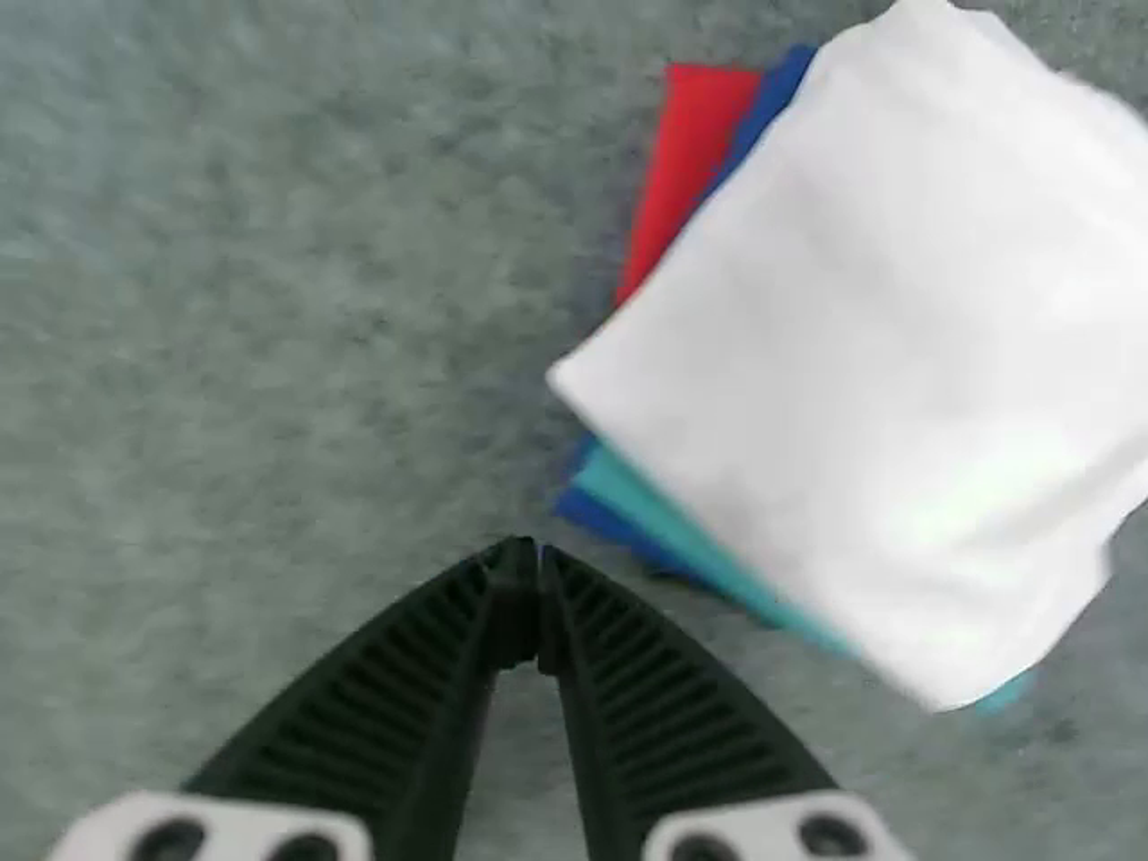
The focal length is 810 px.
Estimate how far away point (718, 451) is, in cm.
23.4
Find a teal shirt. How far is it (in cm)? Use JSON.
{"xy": [662, 517], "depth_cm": 23.4}
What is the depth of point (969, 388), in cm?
22.9
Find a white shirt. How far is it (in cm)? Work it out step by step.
Pixel: (842, 305)
Opposite edges: (752, 608), (1026, 47)
Size in the image = √((1026 - 752)² + (608 - 47)²) = 624 px
Actual size ≈ 17.9 cm
Distance = focal length · actual size / size in the image = 810 · 17.9 / 624 = 23.2 cm
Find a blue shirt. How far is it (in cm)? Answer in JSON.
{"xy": [777, 90], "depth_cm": 25.5}
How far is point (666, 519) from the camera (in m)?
0.234
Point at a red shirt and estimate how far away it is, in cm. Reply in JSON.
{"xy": [693, 144], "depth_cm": 27.1}
